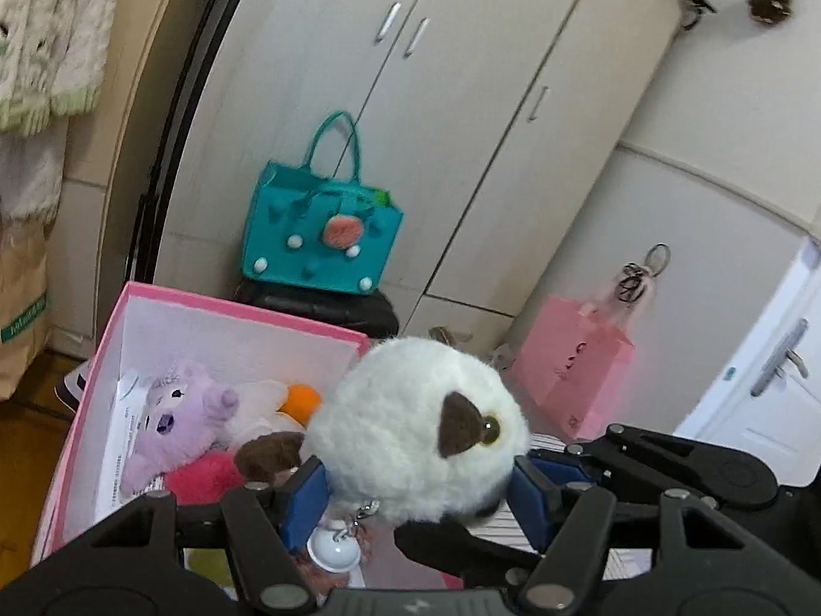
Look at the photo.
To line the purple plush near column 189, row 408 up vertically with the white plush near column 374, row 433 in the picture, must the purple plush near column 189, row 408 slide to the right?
yes
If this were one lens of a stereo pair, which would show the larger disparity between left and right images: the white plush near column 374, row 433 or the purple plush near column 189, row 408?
the white plush
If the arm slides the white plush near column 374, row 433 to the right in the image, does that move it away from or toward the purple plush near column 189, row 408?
away from
